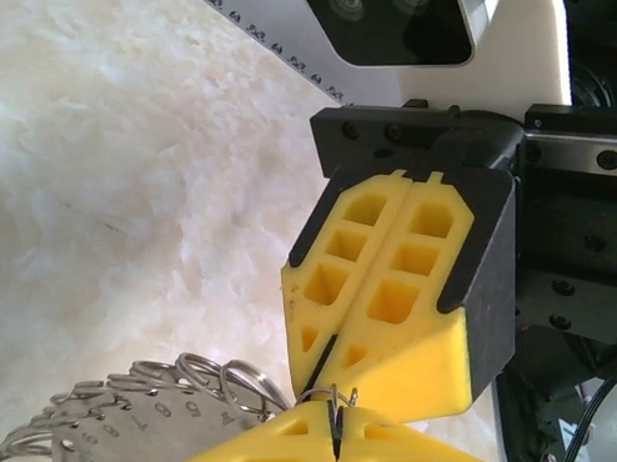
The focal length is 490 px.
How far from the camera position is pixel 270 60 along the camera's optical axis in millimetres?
511

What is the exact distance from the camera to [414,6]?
0.111m

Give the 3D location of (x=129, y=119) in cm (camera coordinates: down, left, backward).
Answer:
(-7.6, 12.2, -34.4)

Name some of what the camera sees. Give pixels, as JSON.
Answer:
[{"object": "keyring", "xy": [116, 420]}]

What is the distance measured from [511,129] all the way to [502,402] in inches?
13.11

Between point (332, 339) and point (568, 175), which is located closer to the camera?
point (332, 339)

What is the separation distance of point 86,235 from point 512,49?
0.232 meters

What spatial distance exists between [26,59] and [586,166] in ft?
1.081

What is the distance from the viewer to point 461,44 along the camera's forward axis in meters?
0.113

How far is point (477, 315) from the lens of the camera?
0.107 m

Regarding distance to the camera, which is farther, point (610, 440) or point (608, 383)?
point (610, 440)

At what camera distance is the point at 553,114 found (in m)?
0.128

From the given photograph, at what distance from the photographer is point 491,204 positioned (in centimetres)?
11.2

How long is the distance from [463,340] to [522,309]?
63 millimetres

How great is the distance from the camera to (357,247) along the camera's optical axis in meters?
0.127

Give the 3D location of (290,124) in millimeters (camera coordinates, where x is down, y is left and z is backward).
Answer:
(-99, 16, -463)

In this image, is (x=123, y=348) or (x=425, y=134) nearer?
(x=425, y=134)

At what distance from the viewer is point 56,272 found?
24.9 centimetres
